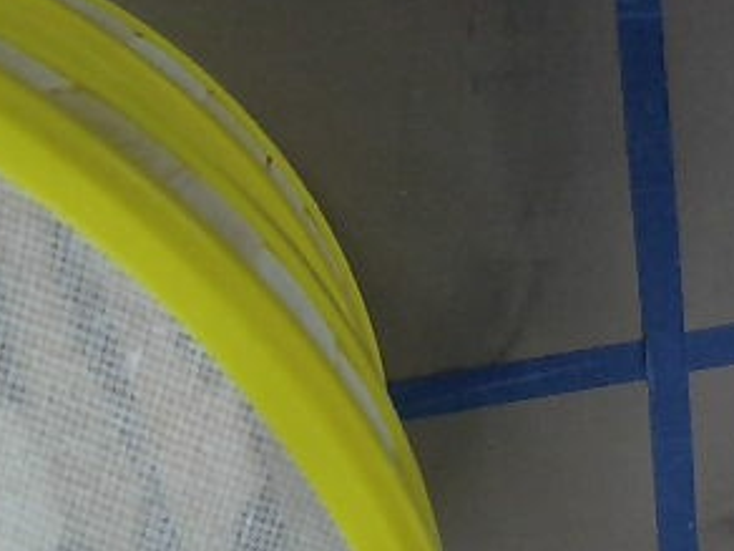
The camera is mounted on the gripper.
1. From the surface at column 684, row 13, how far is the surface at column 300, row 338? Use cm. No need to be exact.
16cm
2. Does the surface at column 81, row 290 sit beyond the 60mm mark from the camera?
yes
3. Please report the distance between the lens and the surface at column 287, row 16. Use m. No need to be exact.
0.24m
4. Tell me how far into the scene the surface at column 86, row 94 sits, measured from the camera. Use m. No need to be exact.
0.13m
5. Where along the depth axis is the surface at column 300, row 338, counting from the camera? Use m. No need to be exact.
0.12m
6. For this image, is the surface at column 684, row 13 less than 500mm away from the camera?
yes
